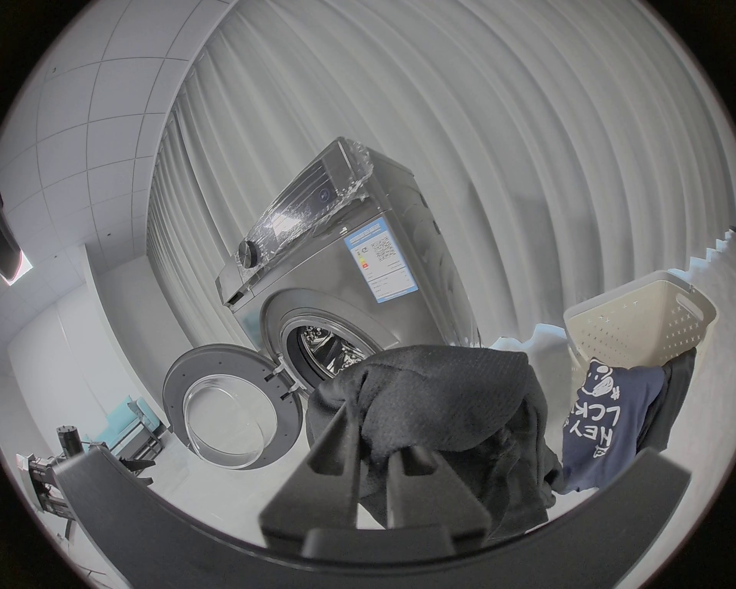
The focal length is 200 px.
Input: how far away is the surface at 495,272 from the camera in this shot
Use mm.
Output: 721
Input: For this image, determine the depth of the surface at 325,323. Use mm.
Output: 386
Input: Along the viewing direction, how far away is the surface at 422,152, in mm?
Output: 657
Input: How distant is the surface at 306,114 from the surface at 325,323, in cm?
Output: 95.1
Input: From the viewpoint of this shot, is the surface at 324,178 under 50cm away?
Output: Yes.
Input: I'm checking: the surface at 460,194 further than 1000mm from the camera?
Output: No.
